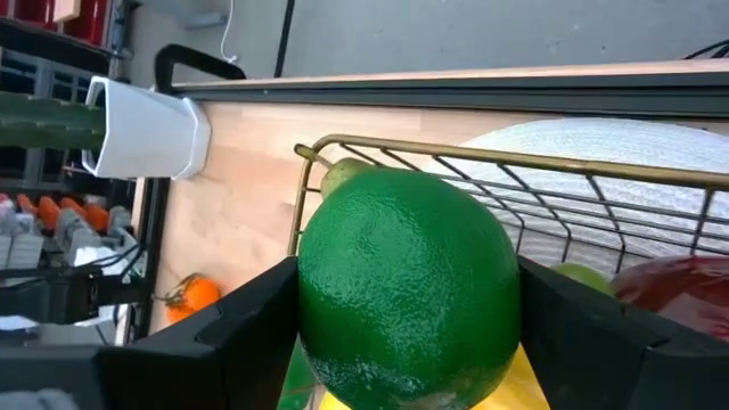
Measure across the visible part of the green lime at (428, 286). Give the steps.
Physical size ≈ 5.3 cm
Edge pixels: (298, 281), (520, 291)
Size in the image = √((520 − 298)² + (291 − 281)²) = 222 px
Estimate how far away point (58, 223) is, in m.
2.574
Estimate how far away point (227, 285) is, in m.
0.505
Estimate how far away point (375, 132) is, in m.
0.339
